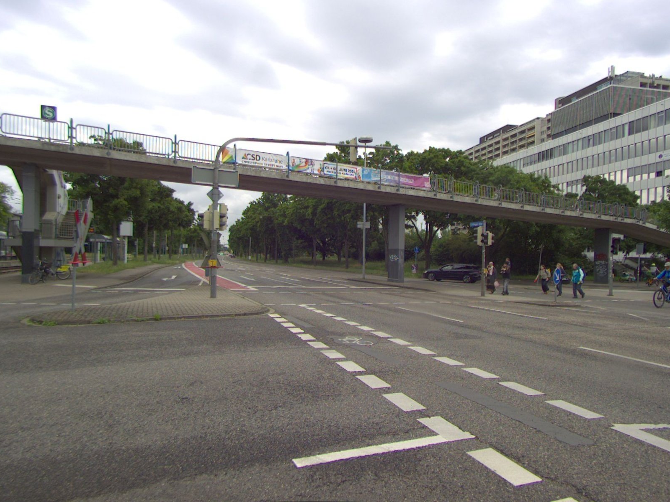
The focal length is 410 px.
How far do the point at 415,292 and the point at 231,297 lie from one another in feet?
26.5

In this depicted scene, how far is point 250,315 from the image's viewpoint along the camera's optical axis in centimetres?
828

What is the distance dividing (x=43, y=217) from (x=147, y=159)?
7452 mm

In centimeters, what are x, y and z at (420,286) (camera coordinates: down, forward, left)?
(168, 2025, -413)

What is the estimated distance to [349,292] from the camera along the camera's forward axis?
594 inches

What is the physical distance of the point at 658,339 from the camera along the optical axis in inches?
309

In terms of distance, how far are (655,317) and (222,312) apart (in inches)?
437

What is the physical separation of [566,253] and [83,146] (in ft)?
163

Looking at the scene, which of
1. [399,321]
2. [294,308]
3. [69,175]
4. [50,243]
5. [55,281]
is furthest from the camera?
[69,175]

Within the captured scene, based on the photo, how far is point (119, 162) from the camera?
1913 centimetres

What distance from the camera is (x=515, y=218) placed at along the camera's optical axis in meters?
37.9

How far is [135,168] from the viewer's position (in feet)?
65.1

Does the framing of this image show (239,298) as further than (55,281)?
No

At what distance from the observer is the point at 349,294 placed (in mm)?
14525

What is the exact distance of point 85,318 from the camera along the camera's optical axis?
754cm

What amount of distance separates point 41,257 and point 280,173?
40.0ft

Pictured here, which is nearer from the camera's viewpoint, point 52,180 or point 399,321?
point 399,321

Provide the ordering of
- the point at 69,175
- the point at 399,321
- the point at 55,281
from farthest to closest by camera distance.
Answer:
1. the point at 69,175
2. the point at 55,281
3. the point at 399,321

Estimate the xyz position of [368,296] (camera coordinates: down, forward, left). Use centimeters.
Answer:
(148, 1402, -112)

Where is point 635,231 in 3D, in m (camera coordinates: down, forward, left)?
(-1.72, 38.35, -26.91)

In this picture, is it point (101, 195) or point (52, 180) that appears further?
point (101, 195)

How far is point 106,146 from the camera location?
58.5ft

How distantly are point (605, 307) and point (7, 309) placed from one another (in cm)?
1644
